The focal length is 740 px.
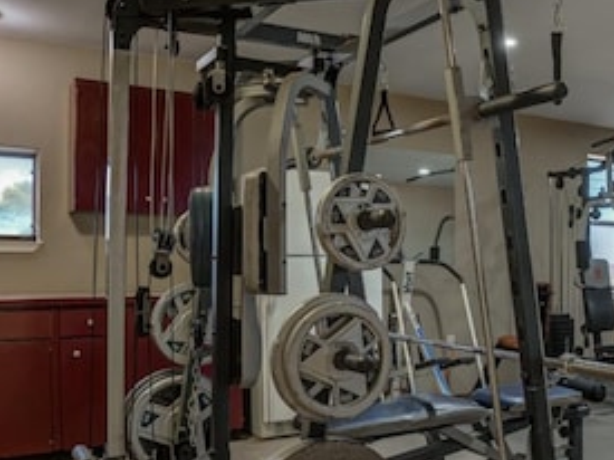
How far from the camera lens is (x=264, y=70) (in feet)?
10.8

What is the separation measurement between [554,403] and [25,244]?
3.61 metres

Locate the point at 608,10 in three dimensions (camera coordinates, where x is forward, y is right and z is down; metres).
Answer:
(4.11, 1.74, -1.28)

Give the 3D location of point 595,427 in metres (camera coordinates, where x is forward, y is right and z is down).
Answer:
(4.92, 2.03, 1.40)

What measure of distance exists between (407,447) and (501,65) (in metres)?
2.92

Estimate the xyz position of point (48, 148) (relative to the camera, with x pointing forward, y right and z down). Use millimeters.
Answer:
(5279, -1613, -511)

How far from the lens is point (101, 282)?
522cm

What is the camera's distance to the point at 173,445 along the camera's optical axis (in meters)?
3.03

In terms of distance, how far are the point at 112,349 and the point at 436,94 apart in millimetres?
4533

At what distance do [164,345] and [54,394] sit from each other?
1.73 m

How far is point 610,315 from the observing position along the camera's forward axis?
19.0ft

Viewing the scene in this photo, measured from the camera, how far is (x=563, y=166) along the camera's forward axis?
23.7 ft

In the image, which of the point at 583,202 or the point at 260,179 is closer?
the point at 260,179

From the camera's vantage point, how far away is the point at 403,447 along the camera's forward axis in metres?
4.72

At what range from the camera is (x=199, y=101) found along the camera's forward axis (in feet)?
8.97

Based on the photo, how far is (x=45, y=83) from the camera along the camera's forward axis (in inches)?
209

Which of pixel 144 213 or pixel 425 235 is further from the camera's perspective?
pixel 425 235

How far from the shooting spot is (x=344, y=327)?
2.21 metres

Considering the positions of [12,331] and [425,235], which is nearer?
[12,331]

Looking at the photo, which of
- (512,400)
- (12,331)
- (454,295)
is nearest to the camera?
(512,400)

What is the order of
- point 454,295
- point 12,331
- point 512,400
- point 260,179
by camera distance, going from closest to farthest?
point 260,179, point 512,400, point 12,331, point 454,295

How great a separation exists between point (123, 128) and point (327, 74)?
3.29 feet

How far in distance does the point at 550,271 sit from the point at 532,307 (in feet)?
15.3
